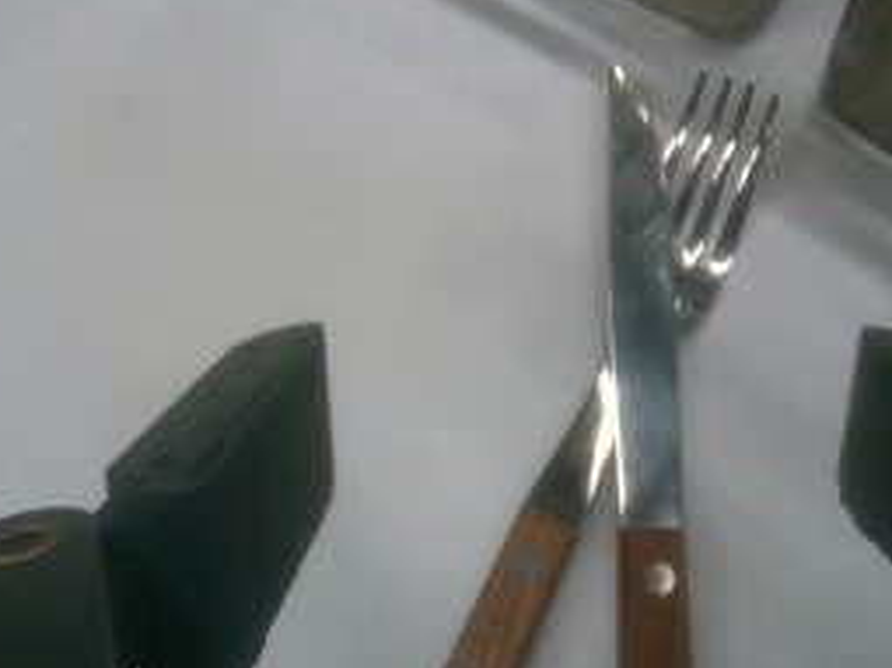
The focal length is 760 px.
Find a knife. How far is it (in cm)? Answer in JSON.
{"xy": [655, 634], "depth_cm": 14.3}
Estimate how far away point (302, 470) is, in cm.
8.8
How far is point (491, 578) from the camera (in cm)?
15.3
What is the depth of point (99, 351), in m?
0.198
